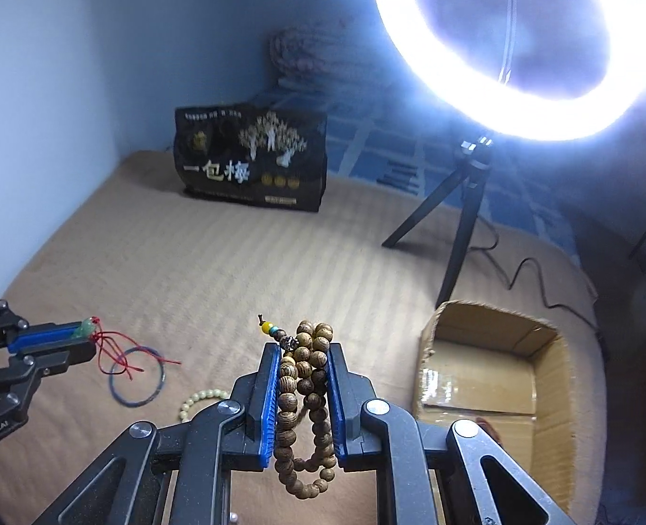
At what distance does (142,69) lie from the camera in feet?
1.485

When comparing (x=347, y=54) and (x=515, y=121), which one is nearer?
(x=515, y=121)

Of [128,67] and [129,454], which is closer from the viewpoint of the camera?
[129,454]

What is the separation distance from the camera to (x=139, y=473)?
44 millimetres

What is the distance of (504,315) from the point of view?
25.5 cm

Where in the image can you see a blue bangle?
[138,376]

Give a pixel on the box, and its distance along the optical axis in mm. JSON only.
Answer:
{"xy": [489, 379], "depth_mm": 261}

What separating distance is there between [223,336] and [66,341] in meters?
0.184

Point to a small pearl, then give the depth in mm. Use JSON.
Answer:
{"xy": [235, 519], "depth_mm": 166}

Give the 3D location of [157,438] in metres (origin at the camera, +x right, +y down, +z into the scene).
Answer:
(-0.045, 0.048, 0.060)

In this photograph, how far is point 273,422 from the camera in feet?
0.252

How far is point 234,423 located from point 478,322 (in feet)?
0.895

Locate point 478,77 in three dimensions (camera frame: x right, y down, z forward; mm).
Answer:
(140, -164, 192)

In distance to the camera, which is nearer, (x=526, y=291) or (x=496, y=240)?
(x=526, y=291)

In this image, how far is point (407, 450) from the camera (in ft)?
0.196

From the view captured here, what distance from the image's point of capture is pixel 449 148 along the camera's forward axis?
684 mm

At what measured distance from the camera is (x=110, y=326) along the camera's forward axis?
280mm

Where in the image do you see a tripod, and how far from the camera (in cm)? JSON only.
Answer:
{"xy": [460, 227], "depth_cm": 29.1}

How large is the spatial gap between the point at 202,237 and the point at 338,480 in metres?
0.345

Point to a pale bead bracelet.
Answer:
(198, 397)

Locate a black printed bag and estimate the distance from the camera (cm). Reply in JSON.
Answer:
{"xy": [252, 161], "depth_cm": 39.4}

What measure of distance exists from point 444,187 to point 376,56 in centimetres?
77.5

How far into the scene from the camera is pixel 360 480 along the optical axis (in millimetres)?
200
